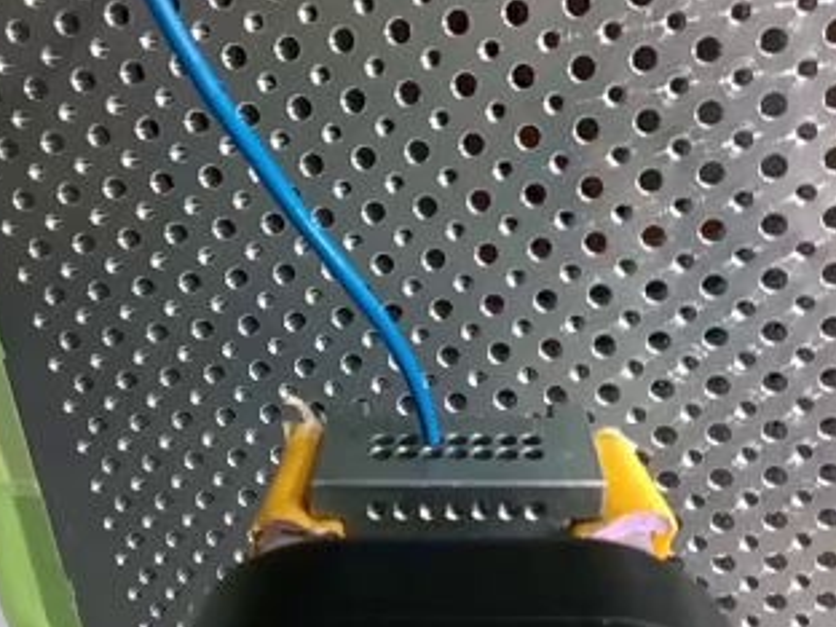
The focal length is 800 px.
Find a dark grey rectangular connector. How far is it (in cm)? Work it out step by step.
Position in the image: (510, 480)
Edge pixels: (317, 471), (601, 471)
Span in the image = 601 - 317 = 284 px
Actual span ≈ 4.1 cm
Depth = focal length × actual span / span in the image = 800 × 4.1 / 284 = 11.5 cm
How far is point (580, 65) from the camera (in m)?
0.275
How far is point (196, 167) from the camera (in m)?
0.305
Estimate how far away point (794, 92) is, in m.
0.265
